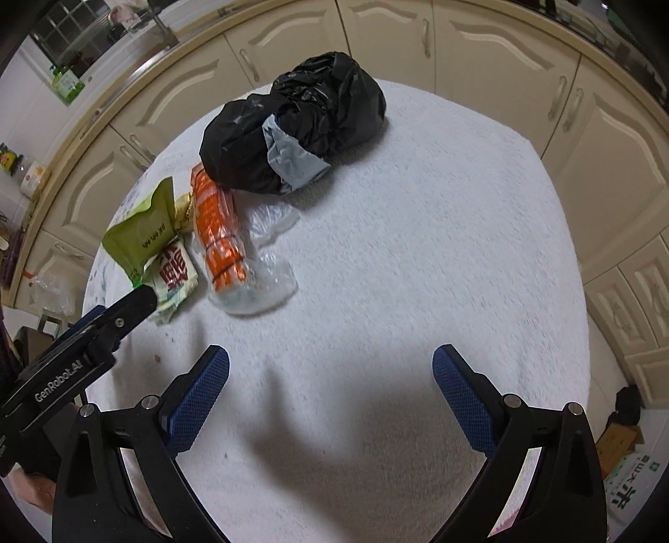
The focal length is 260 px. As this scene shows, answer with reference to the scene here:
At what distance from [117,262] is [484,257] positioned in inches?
10.28

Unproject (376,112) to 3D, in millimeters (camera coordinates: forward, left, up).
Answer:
(168, -36, 124)

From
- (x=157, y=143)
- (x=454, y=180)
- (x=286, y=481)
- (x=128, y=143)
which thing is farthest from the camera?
(x=157, y=143)

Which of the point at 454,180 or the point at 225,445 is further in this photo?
the point at 454,180

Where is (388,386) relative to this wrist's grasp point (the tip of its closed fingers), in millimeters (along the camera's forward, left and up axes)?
(3, -32, -26)

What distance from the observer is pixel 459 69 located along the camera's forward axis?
47.5cm

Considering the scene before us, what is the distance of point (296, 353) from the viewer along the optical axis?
0.153 m

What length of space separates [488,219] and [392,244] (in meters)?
0.069

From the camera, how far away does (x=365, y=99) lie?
0.505ft

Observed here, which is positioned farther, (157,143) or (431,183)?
(157,143)

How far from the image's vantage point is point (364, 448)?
12.3 centimetres

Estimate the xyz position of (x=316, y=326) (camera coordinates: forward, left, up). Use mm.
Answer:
(156, 7, -31)

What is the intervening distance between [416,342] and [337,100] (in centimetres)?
16.1

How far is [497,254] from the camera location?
0.137 meters

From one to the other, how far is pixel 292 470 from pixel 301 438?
0.025m

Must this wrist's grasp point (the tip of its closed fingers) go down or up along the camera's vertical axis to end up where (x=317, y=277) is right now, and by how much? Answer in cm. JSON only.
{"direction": "up", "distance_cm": 3.5}

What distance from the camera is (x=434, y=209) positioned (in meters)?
0.159

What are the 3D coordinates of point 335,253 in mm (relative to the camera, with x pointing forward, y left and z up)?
(168, -4, 14)

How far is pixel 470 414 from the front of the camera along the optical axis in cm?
6.9

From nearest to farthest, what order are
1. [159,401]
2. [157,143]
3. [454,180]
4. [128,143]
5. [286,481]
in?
[159,401], [286,481], [454,180], [128,143], [157,143]

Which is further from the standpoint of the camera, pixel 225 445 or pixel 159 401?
pixel 225 445

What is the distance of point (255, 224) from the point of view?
0.194 meters

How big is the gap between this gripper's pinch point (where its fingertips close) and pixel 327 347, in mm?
21

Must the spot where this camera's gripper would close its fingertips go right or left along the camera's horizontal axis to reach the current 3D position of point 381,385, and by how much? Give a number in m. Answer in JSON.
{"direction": "right", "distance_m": 0.029}

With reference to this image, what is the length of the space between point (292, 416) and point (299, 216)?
13.6 cm

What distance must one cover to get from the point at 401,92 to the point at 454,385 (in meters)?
0.260

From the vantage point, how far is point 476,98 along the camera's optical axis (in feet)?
1.691
